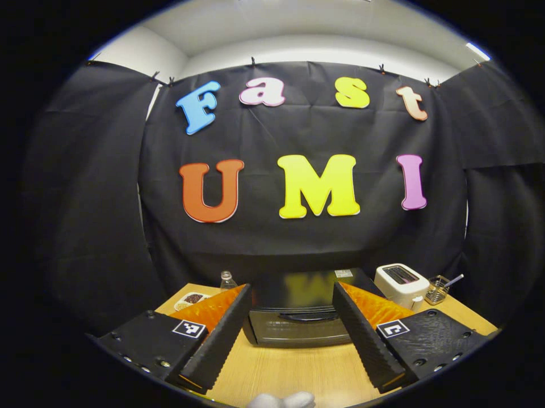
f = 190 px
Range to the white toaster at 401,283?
~369mm
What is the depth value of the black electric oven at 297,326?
~310mm
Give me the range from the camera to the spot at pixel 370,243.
~670mm
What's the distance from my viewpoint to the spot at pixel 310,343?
~311mm
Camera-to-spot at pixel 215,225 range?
~768mm
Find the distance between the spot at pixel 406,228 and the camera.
~663mm
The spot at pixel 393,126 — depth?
~695mm
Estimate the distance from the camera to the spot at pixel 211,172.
~786mm
